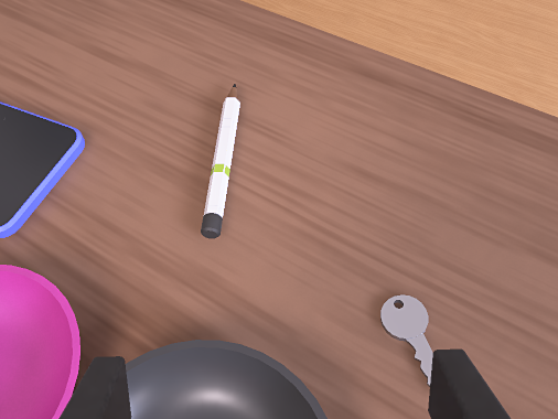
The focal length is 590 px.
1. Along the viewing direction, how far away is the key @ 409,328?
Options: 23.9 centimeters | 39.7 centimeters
23.9 centimeters
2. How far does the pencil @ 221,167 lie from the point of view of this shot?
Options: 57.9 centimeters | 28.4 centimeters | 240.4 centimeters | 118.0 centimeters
28.4 centimeters
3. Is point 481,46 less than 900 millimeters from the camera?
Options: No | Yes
No
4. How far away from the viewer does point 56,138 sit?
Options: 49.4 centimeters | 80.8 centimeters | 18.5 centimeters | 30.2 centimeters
30.2 centimeters
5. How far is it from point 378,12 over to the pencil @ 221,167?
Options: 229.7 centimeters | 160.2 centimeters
160.2 centimeters
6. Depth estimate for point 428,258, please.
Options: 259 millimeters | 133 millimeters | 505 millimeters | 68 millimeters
259 millimeters
